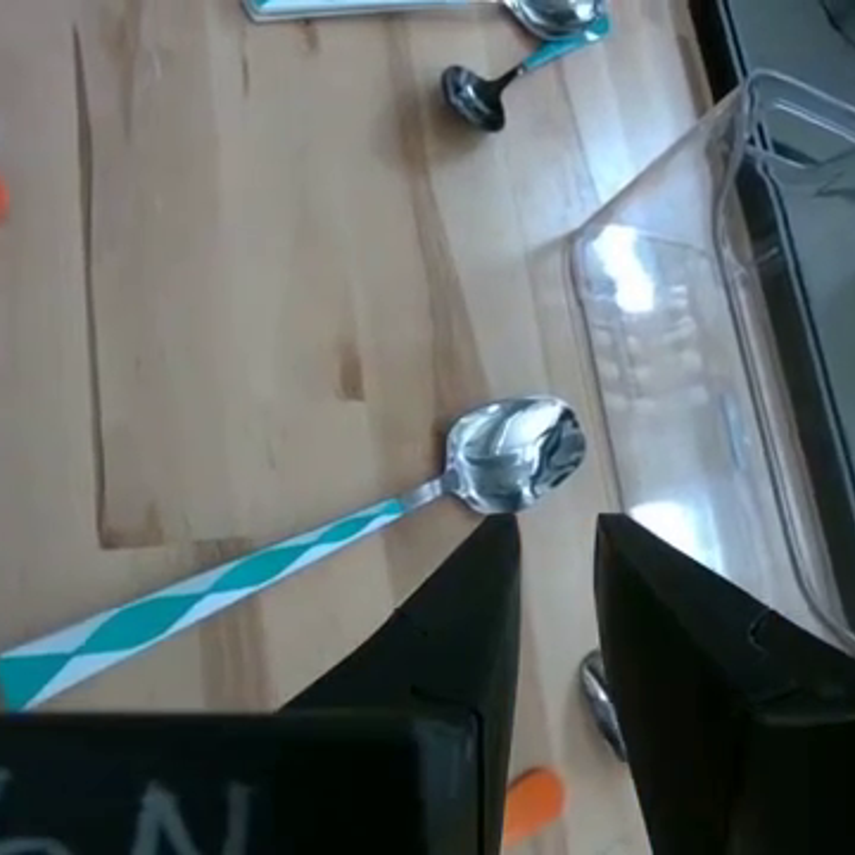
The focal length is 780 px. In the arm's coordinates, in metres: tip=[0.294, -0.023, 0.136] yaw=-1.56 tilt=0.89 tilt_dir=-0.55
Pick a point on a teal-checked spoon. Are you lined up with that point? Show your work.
Teal-checked spoon: at (219, 604)
Spot straight below the gripper: (254, 636)
Offset right in the picture ≈ -0.014 m
Offset up in the picture ≈ 0.007 m
Picture right, in the arm's axes = (cos(yaw), sin(yaw)) = (cos(-1.56), sin(-1.56)) = (0.011, -1.000)
Picture up, in the arm's axes = (-sin(yaw), cos(yaw)) = (1.000, 0.011)
Move = offset right × picture right + offset up × picture up = -0.014 × (0.011, -1.000) + 0.007 × (1.000, 0.011) = (0.007, 0.014) m
Goal = tip + move = (0.294, -0.023) + (0.007, 0.014) = (0.301, -0.009) m
Distance to move = √(0.007² + 0.014²) = 0.016 m
Lined up (within 0.02 m)? 0.016 < 0.02, so yes
